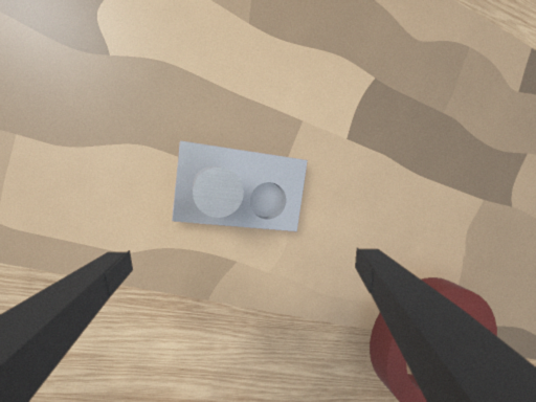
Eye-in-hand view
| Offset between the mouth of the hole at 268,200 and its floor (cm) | 1.0 |
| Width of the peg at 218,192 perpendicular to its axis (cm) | 2.6 |
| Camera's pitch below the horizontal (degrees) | 74 |
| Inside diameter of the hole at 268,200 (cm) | 2.6 |
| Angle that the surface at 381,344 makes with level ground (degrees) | 90 |
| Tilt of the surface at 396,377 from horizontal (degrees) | 0 |
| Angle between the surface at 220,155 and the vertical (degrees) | 90 |
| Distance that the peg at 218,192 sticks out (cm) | 4.3 |
